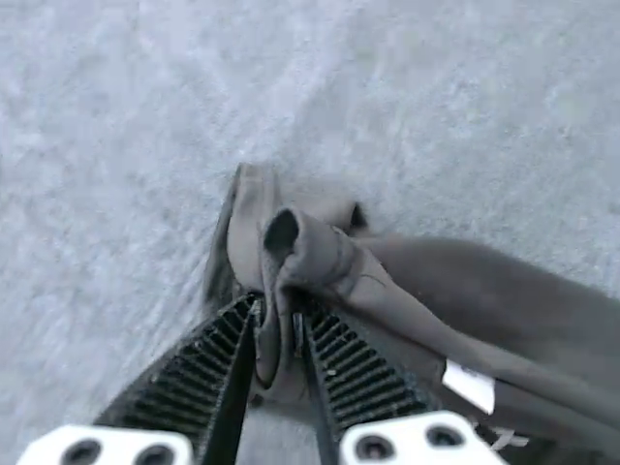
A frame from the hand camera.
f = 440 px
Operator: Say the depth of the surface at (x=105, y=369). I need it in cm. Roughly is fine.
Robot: approx. 23cm
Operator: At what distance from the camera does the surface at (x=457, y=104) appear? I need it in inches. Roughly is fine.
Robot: approx. 10in
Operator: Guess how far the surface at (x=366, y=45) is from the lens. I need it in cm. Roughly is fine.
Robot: approx. 25cm
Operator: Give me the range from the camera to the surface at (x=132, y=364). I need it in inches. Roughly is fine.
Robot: approx. 9in
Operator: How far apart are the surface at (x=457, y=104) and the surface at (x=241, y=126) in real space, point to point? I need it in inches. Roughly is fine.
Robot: approx. 5in
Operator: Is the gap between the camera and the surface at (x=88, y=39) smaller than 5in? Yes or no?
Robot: no
